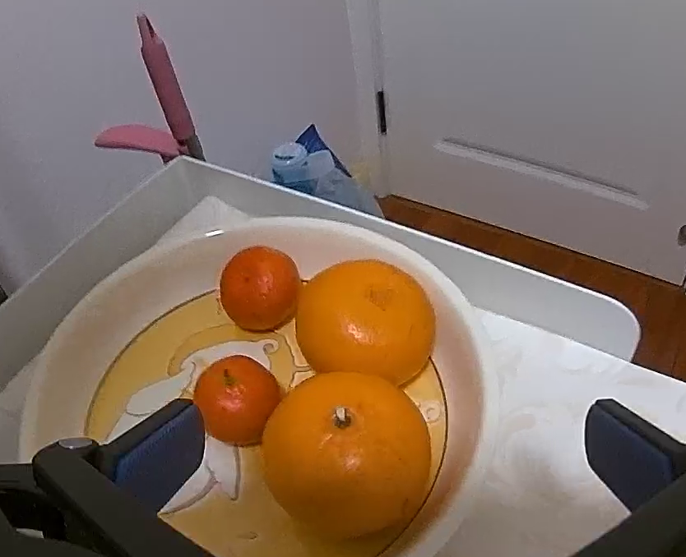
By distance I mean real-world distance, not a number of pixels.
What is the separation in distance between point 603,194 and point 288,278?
1086 mm

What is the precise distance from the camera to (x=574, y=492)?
22.2cm

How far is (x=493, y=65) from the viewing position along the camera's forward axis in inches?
44.90

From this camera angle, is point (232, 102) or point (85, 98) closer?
point (85, 98)

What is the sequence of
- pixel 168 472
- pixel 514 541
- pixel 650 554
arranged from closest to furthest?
1. pixel 650 554
2. pixel 168 472
3. pixel 514 541

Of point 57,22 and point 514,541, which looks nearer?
point 514,541

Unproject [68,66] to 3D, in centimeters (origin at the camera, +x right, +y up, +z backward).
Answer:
(-37.6, 28.2, -73.5)

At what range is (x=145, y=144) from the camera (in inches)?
20.62

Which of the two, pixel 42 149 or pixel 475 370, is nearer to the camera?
pixel 475 370

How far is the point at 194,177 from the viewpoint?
35.3cm

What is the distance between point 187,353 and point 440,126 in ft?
3.717

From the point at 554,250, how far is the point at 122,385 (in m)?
1.234

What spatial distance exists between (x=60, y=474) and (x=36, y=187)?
2.592ft

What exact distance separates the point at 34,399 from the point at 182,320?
88 mm

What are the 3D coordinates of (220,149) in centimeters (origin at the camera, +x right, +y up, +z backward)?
(-22.0, 23.0, -106.4)

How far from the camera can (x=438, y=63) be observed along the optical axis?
1213mm

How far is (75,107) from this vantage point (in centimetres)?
76.7

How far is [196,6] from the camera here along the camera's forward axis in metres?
0.887

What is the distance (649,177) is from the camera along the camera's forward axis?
1101mm

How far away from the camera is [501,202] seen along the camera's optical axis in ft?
4.482

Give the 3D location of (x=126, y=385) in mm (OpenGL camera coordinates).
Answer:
(-104, -51, -276)

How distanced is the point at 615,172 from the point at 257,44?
29.27 inches

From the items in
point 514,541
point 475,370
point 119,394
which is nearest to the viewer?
point 514,541
